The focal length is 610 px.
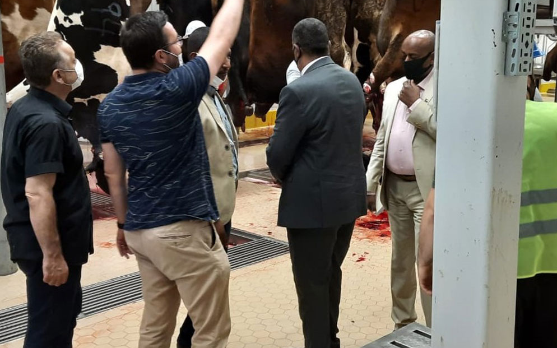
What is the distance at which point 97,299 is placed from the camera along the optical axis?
4.02m

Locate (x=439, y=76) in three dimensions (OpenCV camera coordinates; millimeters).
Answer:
(374, -227, 1394)

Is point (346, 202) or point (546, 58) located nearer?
point (346, 202)

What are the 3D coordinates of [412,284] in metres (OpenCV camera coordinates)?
(0.73, 0.60, 3.28)

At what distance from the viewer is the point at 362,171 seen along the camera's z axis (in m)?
2.96

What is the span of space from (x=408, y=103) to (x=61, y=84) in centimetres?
156

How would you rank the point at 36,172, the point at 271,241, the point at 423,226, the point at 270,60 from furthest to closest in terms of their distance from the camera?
1. the point at 270,60
2. the point at 271,241
3. the point at 36,172
4. the point at 423,226

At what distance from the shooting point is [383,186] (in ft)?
10.8

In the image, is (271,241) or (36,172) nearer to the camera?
(36,172)

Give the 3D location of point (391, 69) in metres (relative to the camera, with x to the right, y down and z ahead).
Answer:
(1.11, -1.03, 5.90)

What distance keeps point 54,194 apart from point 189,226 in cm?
68

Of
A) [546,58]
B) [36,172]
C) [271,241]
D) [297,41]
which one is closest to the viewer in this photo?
[36,172]

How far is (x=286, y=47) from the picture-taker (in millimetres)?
6095

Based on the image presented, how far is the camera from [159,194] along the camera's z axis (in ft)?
7.38

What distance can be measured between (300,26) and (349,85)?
365 mm

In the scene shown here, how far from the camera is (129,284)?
4.27 metres

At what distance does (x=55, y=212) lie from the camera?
2512 mm

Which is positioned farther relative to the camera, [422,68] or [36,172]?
[422,68]

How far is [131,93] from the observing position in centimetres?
215

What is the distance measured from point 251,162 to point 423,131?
18.6 ft

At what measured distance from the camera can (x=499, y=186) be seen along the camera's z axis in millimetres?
1345

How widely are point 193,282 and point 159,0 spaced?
15.8ft

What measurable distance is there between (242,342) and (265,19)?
3561 millimetres
